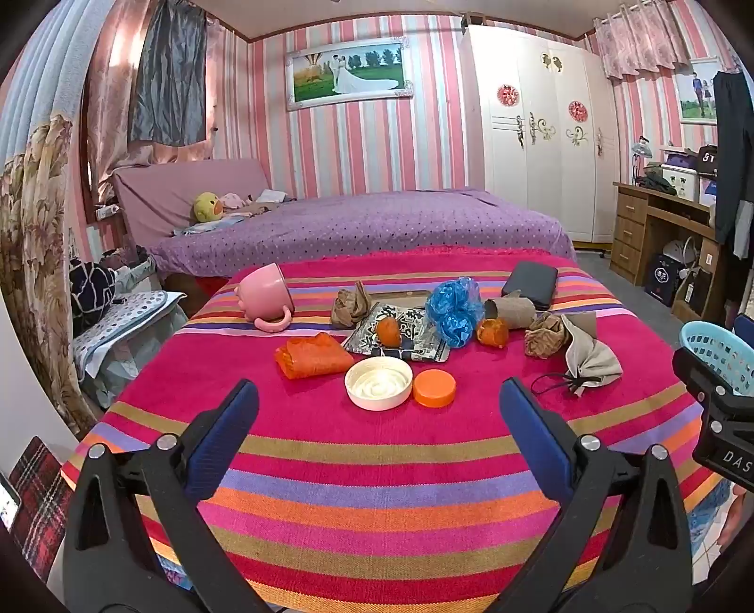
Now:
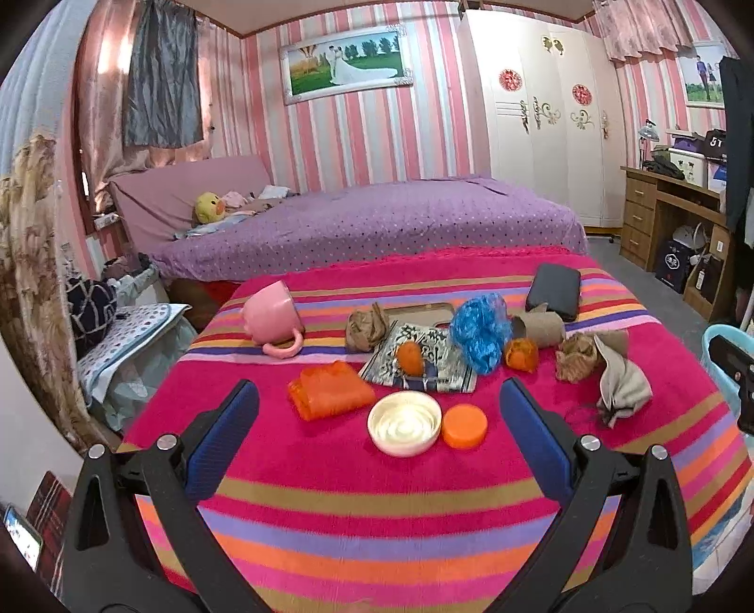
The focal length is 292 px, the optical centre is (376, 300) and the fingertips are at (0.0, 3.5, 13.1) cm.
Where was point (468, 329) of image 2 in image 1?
[442, 306]
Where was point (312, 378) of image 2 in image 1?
[297, 345]
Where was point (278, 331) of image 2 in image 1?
[269, 308]
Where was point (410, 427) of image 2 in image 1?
[384, 388]
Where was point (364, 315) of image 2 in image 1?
[348, 293]
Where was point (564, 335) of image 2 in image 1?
[534, 317]
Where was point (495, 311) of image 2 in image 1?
[468, 292]
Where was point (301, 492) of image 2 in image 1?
[280, 440]
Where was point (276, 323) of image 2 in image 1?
[268, 300]
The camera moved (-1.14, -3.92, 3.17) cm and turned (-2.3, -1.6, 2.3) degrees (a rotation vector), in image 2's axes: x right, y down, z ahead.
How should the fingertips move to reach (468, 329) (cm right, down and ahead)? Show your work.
In image 1: (442, 306)
Lens distortion: small
Corrected for the turn = (442, 306) rotated by (2.3, 1.6, -2.3) degrees = (451, 291)
Disparity in y = 291 − 329 = -38 px
Pixels from centre = 291 − 300 = -9 px
Depth = (focal length × move down − pixels from centre × move ahead) ÷ disparity = (292 × (-3.92) − (-9) × 3.17) ÷ (-38) = (-1144.64 − (-28.53)) ÷ (-38) = -1116.11 ÷ (-38) = 29.4 cm
Right of the camera ≈ 9.6 cm
Down from the camera ≈ 3.1 cm
Offset = (right, down, depth) − fingertips = (9.6, 3.1, 29.4) − (0.0, 3.5, 13.1) = (9.6, -0.4, 16.3) cm
Between the fingers? no
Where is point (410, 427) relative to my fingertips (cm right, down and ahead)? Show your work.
In image 1: (384, 388)
Lens distortion: too large to triangulate
Depth by eye ≈ 22.4 cm
Right of the camera ≈ 2.8 cm
Down from the camera ≈ 10.5 cm
Offset = (right, down, depth) − fingertips = (2.8, 10.5, 22.4) − (0.0, 3.5, 13.1) = (2.8, 7.0, 9.3) cm
Between the fingers? no
